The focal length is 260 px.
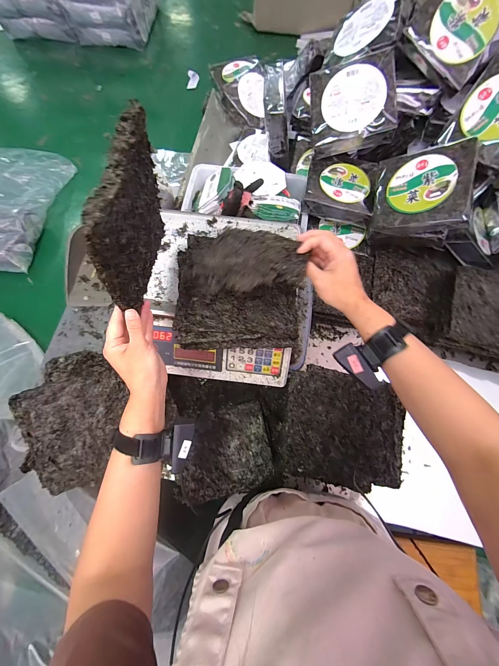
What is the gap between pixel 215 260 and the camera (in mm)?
346

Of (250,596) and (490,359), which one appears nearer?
(250,596)

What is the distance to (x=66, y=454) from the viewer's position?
0.490m

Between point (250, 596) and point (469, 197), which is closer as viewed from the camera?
point (250, 596)

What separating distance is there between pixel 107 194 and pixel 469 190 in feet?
2.371

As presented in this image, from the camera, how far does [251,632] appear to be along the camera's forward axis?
20.5 centimetres

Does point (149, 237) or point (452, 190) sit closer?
point (149, 237)

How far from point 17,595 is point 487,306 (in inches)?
53.51

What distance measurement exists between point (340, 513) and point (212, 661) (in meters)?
0.264

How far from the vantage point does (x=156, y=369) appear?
356 mm

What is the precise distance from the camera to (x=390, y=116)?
0.664m

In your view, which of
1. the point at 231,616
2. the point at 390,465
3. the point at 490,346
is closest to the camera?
the point at 231,616

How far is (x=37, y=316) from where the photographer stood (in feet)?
5.664

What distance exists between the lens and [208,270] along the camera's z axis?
1.101 ft

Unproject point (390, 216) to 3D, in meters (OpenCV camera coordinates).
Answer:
(0.355, -0.293, 0.665)

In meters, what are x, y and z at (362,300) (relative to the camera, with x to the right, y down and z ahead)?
(0.154, -0.044, 0.358)

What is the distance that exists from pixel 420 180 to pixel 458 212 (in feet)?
0.396

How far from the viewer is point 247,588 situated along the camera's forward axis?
23.6 cm

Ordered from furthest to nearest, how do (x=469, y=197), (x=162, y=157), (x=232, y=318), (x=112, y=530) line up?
(x=162, y=157) > (x=469, y=197) > (x=232, y=318) > (x=112, y=530)

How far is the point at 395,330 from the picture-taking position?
33.5 cm

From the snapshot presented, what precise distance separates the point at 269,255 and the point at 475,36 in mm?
805

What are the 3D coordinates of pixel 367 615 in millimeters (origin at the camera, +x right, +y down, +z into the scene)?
(90, 217, 203)

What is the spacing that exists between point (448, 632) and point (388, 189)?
0.786 metres
